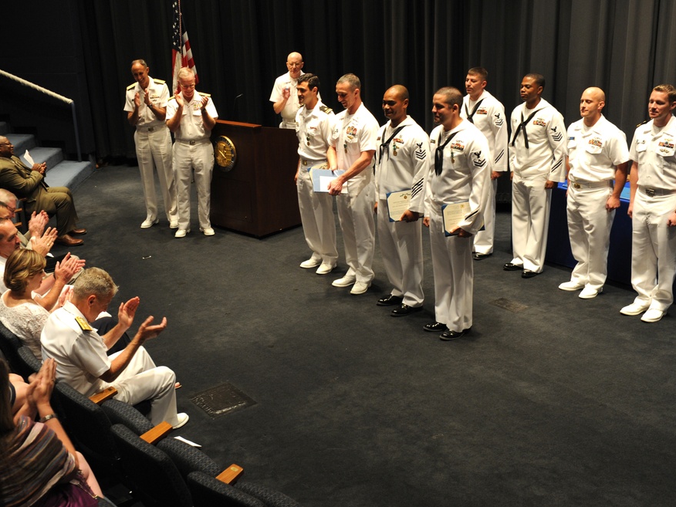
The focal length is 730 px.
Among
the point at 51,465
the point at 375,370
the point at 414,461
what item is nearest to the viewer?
the point at 51,465

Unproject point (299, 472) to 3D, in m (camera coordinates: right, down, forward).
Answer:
(-0.19, 1.08, 3.60)

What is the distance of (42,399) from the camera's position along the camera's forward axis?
9.67ft

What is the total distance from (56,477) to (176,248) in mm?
4894

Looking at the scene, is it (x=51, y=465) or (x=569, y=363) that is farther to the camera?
(x=569, y=363)

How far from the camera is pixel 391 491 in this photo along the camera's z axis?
3449 millimetres

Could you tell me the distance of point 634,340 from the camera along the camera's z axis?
4.90 m

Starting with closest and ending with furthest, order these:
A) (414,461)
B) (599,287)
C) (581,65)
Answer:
1. (414,461)
2. (599,287)
3. (581,65)

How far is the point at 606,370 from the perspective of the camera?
4.51 m

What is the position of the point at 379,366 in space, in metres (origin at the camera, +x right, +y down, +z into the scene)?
(0.26, 0.72, 4.67)

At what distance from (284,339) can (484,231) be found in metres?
2.47

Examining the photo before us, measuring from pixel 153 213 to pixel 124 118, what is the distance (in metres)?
3.87

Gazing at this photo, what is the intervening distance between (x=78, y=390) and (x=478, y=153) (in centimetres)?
274

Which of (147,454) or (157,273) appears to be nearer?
(147,454)

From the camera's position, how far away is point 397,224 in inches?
213

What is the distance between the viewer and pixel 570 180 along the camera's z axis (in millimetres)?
5630

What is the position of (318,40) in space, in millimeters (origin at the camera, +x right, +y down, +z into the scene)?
(-256, -2760, 9497)

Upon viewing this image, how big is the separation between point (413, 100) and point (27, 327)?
6.10 m

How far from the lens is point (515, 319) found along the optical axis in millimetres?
5296

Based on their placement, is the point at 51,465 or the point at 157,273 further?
the point at 157,273

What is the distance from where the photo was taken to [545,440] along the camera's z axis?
12.5 feet

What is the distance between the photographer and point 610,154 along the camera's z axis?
5.34 metres

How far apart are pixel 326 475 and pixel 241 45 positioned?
796 cm
